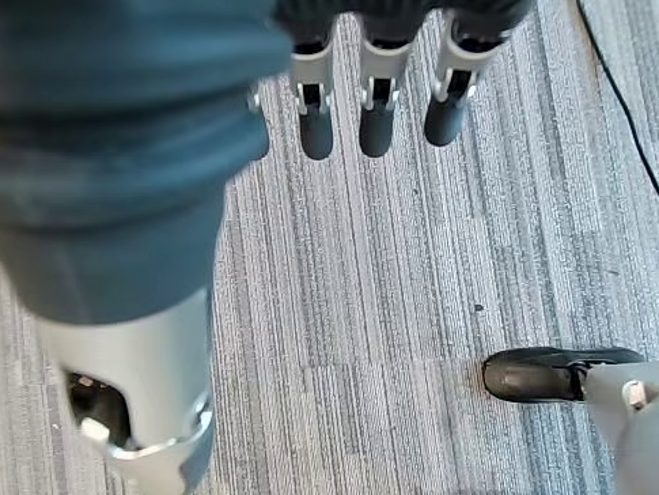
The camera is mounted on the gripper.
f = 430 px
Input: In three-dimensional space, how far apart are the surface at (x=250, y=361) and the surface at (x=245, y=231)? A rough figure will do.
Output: approximately 0.22m
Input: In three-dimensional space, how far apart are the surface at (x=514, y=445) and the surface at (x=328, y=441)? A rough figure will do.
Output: approximately 0.27m
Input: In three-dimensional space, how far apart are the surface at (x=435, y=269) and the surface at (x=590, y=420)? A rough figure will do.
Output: approximately 0.27m
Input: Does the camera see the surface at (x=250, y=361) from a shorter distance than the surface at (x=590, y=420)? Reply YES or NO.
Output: NO
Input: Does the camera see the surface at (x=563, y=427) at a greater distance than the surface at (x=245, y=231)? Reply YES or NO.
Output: NO
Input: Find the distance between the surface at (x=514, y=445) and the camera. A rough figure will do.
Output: approximately 0.63m
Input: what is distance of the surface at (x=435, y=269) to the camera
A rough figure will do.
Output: approximately 0.65m
